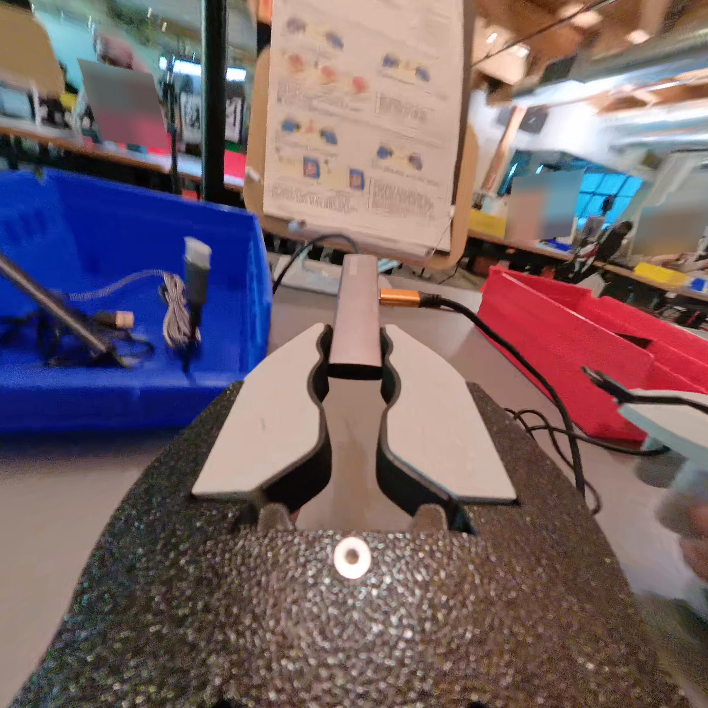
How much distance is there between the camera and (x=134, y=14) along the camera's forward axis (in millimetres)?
4244

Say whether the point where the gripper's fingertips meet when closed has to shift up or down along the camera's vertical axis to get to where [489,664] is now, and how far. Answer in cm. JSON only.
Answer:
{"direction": "down", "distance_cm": 5.1}

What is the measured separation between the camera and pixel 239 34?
16.197 ft

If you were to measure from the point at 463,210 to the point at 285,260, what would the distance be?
338mm

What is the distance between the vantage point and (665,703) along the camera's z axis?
0.126 ft

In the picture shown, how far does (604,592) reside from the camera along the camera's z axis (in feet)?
0.159

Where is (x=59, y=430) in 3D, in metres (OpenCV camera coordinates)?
(-0.168, 0.043, 0.169)

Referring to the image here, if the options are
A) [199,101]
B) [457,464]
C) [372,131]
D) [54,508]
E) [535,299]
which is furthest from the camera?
[199,101]

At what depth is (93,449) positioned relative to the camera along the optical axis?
179mm

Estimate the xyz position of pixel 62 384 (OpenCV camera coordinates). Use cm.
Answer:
(-14.8, 1.5, 15.1)

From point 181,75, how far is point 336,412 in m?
2.975

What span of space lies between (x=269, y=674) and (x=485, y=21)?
21.063ft

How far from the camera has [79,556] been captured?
0.135 metres

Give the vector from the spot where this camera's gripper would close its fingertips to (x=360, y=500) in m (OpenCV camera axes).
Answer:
(0.005, 0.105, 0.049)

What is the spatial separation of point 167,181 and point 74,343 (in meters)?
1.728

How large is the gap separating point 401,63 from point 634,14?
5.539m

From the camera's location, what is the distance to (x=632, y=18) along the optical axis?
3420mm

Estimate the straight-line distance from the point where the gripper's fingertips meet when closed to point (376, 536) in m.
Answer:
0.101

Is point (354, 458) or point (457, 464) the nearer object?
point (457, 464)

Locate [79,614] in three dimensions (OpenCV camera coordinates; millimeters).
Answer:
(-42, 40, 46)

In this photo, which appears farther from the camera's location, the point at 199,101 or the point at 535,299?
the point at 199,101

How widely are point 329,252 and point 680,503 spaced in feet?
3.017

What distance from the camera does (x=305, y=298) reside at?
461 millimetres

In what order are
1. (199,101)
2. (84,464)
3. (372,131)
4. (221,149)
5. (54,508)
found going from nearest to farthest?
1. (54,508)
2. (84,464)
3. (372,131)
4. (221,149)
5. (199,101)

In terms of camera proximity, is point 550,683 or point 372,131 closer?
point 550,683

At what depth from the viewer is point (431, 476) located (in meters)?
0.066

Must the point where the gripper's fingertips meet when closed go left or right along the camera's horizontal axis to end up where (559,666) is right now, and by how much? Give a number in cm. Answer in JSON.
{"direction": "right", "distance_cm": 2.7}
